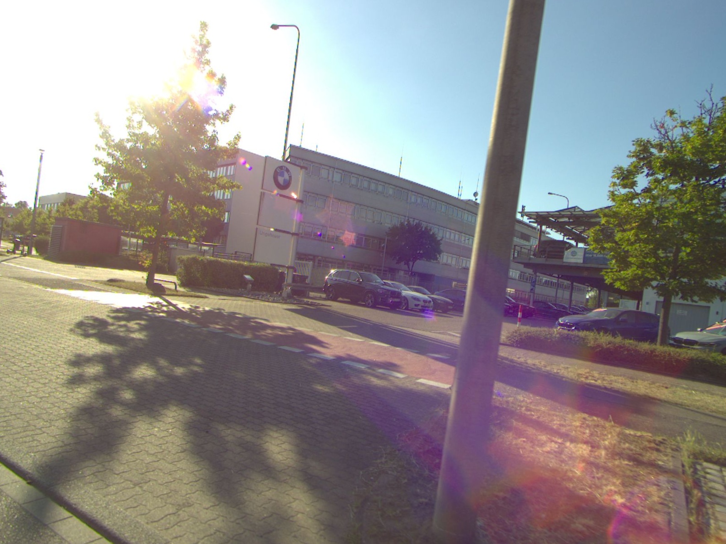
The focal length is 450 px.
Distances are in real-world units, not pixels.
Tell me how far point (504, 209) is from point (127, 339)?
7021mm

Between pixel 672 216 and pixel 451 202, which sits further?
pixel 451 202

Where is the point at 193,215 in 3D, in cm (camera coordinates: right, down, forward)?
(-623, -201, 1661)

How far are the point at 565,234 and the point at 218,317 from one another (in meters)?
39.6

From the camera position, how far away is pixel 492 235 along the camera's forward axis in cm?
243

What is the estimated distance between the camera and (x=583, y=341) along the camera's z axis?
11913 mm

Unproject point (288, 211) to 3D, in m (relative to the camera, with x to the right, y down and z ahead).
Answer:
(-3.27, -2.53, 19.77)

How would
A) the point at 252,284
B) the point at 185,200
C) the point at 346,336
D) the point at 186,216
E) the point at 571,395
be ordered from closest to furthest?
the point at 571,395
the point at 346,336
the point at 185,200
the point at 186,216
the point at 252,284

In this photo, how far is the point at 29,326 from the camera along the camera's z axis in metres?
7.64

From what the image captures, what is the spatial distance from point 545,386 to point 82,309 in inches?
388

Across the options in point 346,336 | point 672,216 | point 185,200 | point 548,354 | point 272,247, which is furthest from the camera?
point 272,247

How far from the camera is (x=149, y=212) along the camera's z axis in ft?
53.9

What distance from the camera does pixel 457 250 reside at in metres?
71.1

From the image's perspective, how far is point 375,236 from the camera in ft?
197

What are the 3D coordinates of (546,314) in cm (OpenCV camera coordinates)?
(1609, 358, 3911)

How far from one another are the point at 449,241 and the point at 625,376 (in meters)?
61.1

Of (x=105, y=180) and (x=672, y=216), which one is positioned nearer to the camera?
(x=672, y=216)

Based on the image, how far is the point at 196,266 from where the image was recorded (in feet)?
66.7

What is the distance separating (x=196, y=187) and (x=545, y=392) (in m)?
13.3

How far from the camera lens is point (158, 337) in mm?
7803

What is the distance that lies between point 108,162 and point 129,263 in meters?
18.3

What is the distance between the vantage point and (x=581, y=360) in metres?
11.3

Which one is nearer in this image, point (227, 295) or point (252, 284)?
point (227, 295)
